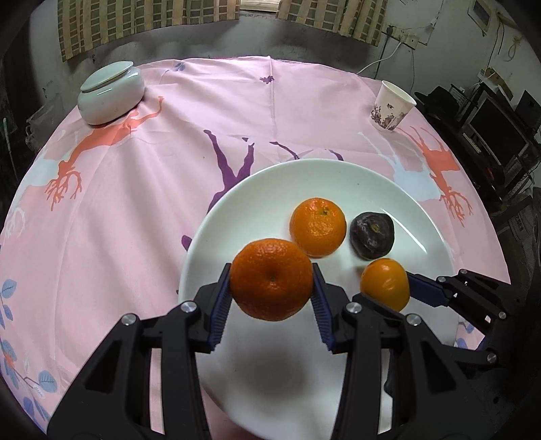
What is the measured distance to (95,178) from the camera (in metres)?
0.189

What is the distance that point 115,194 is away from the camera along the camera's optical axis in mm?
184

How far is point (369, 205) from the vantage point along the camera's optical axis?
203mm

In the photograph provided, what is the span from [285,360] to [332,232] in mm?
104

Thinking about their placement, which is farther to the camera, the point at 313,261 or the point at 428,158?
the point at 428,158

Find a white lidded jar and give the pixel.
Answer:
(111, 91)

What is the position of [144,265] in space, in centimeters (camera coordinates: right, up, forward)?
(-10.8, -4.4, 15.1)

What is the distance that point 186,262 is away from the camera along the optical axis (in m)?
0.128

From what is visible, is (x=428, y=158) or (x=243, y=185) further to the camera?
(x=428, y=158)

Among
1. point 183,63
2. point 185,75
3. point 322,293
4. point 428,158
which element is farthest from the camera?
point 183,63

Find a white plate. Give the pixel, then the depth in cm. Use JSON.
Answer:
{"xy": [237, 200], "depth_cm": 16.3}

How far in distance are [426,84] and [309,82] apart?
111.6 cm

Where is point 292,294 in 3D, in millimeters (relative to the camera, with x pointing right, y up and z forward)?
(10, -38, 94)

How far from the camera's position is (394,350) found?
0.061 m

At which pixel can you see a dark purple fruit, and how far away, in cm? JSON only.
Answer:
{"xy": [372, 234], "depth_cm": 16.7}

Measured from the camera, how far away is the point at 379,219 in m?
0.174

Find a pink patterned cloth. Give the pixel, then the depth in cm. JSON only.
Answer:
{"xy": [135, 210], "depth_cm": 17.7}

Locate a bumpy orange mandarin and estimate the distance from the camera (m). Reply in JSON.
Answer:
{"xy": [271, 279], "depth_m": 0.094}

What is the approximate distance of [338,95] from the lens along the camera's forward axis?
36.0 centimetres

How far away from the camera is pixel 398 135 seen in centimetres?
31.8

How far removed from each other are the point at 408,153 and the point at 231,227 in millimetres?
319

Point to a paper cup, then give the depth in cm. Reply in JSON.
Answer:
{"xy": [391, 106], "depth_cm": 27.2}

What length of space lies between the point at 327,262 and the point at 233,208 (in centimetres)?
9.2
